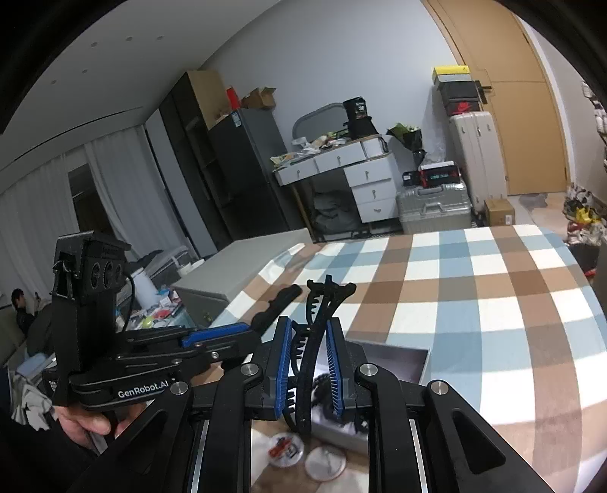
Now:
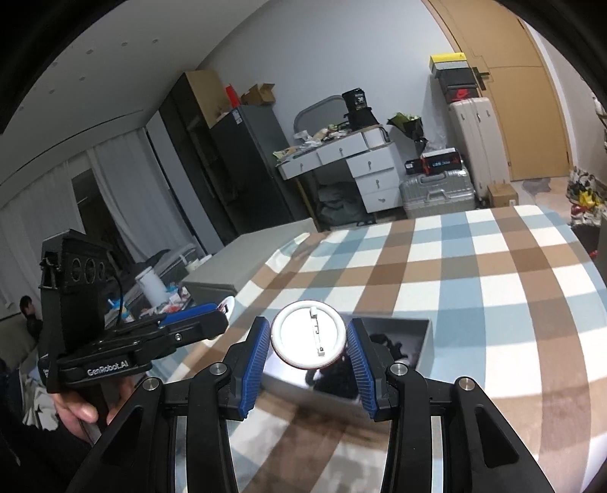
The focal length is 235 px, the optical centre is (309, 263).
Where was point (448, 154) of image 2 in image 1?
[447, 168]
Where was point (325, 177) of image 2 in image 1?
[321, 184]
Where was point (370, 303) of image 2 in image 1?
[365, 323]
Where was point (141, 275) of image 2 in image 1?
[133, 276]
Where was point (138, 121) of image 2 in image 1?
[137, 118]
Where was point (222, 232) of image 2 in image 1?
[216, 235]
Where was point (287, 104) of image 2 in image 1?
[287, 109]
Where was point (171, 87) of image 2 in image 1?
[173, 85]
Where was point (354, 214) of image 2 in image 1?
[348, 223]
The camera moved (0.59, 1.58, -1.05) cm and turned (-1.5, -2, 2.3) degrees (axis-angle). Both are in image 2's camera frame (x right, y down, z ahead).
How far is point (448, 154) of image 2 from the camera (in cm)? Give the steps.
Same point in image 1: (447, 168)
Lens distortion: too large to triangulate
Estimated depth ≈ 106.6 cm
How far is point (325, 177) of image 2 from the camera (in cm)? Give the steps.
Same point in image 1: (321, 184)
Lens distortion: small
With the camera's turn undone = (321, 184) rotated by (1.5, 2, -2.3) degrees = (326, 176)
Disparity in x = 326 - 325 = 1 px, too small to triangulate
Estimated depth ≈ 218.3 cm
